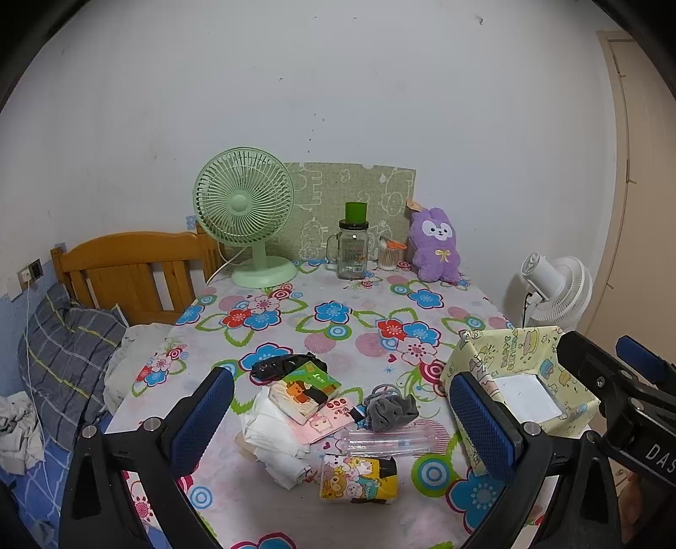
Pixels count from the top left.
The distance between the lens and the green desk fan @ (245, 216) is 0.471 m.
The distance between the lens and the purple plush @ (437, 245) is 0.632 m.
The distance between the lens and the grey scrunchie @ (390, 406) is 0.254 m.
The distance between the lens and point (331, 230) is 0.727 m.
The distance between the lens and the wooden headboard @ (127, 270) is 0.689 m.
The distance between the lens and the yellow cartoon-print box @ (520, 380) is 0.320 m.
